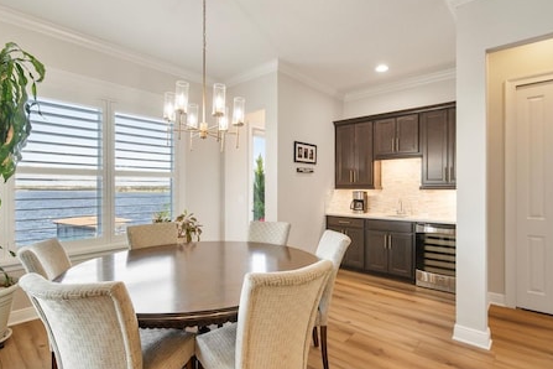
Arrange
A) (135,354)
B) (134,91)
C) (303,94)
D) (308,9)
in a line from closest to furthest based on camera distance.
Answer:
(135,354) < (308,9) < (134,91) < (303,94)

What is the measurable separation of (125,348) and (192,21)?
2854 millimetres

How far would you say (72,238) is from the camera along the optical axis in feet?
10.4

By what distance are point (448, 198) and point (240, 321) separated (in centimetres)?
392

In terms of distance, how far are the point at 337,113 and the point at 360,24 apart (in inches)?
80.9

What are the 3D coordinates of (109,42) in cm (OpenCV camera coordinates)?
(-179, -150, 344)

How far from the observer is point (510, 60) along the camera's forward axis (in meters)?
3.28

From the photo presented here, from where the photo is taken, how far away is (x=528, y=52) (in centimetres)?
319

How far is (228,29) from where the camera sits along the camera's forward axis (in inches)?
124

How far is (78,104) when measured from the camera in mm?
3264

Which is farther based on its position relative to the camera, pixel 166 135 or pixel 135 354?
pixel 166 135

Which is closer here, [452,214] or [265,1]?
[265,1]

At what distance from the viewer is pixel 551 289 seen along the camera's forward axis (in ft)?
9.53

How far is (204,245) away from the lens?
2.56m

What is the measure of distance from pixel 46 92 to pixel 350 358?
3.63 meters

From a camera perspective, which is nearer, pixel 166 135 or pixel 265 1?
pixel 265 1

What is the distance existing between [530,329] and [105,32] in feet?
16.1

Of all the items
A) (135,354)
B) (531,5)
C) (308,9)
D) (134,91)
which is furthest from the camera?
(134,91)

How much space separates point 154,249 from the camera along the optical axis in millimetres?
2405

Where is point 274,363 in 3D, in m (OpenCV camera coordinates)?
(-0.01, 0.80, 1.30)

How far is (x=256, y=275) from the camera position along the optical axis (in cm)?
115

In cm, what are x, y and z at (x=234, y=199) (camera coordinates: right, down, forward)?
(-64, 26, 467)

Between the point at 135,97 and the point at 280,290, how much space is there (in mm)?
3341
